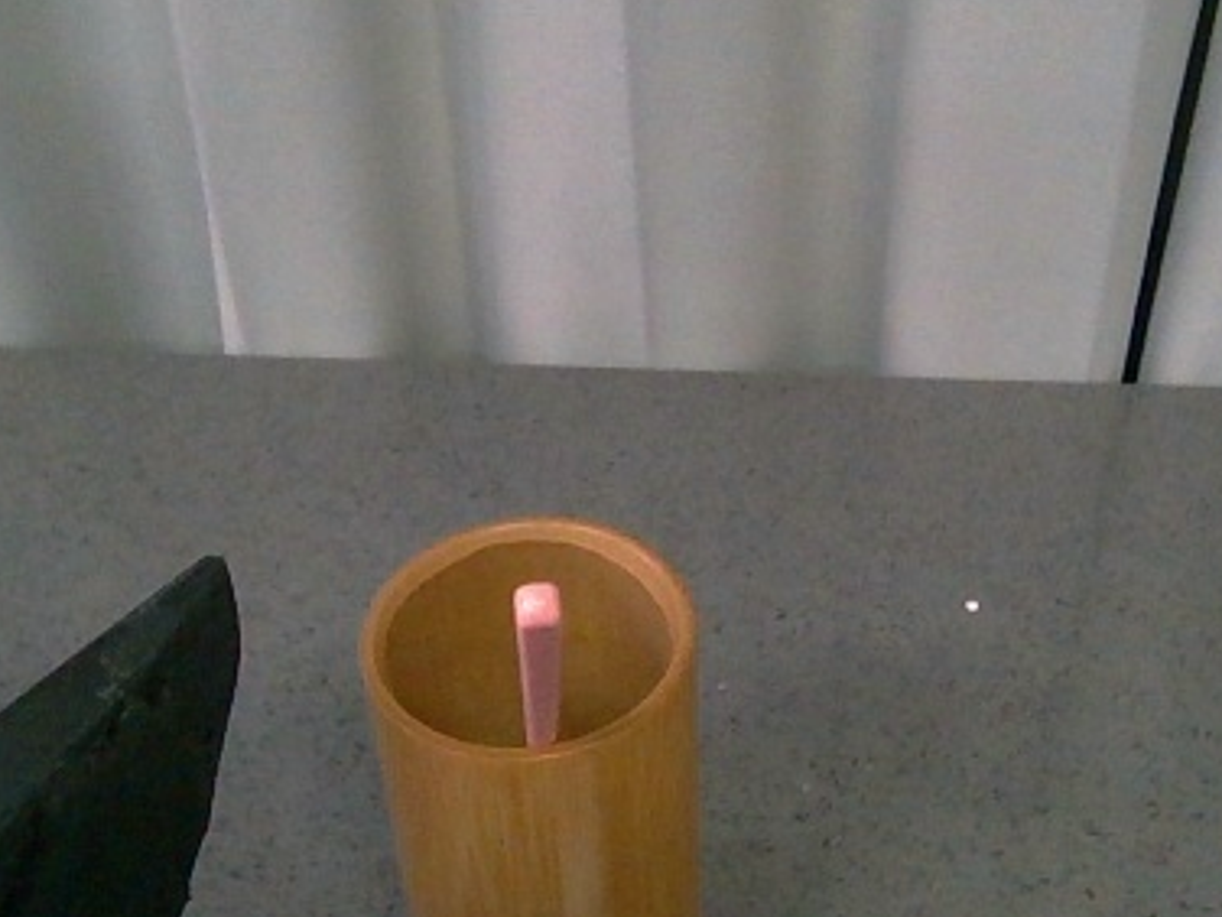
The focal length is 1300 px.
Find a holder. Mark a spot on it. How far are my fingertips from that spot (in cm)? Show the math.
Where the fingertips would meet: at (744, 596), depth ~ 10.0 cm
Holder: at (531, 808), depth ~ 28.1 cm
Forward = object depth - fingertip depth = 28.1 - 10.0 = 18.1 cm
Right of the fingertips ~ -3.2 cm
Down from the fingertips ~ 8.7 cm
Straight-line distance = sqrt(forward**2 + right**2 + down**2) = sqrt(18.1**2 + (-3.2)**2 + 8.7**2) = 20.3 cm
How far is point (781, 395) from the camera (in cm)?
62.2
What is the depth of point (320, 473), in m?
0.573
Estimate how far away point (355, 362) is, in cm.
65.1
